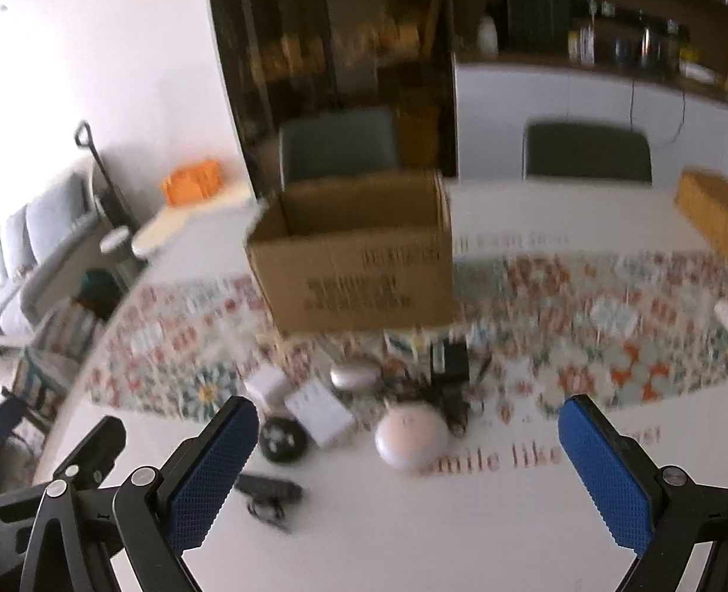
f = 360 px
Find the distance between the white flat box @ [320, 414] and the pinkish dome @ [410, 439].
10.6 cm or so.
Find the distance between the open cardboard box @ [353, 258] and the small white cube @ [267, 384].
17.4 cm or so.
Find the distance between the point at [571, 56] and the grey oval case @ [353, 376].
150.7 cm or so.
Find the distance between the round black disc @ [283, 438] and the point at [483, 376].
23.2 cm or so.
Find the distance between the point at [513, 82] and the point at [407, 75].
40.2 cm or so.
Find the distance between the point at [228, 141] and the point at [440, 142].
107.6 cm or so.
